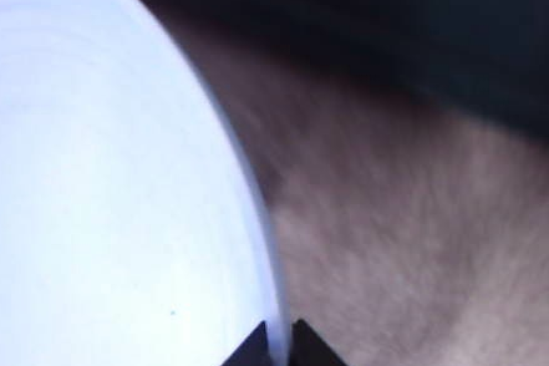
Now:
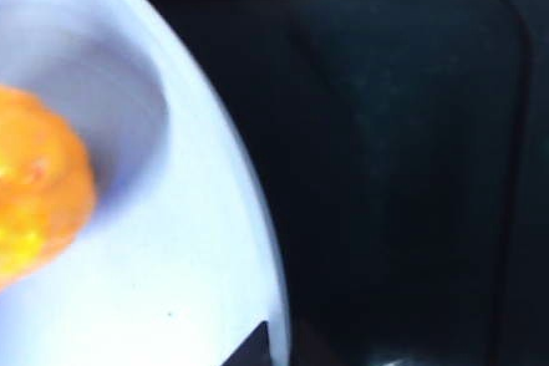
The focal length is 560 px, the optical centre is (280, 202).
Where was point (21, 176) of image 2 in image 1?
out of view
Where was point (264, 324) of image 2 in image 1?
on the gripper
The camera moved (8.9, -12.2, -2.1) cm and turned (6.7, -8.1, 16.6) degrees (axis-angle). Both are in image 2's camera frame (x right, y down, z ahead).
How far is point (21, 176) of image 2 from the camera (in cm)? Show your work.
Match in image 1: out of view, so can't triangulate
Depth ≈ 11.9 cm
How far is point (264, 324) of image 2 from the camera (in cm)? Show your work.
Match in image 1: it moves with the camera, so can't triangulate
Depth ≈ 11.6 cm
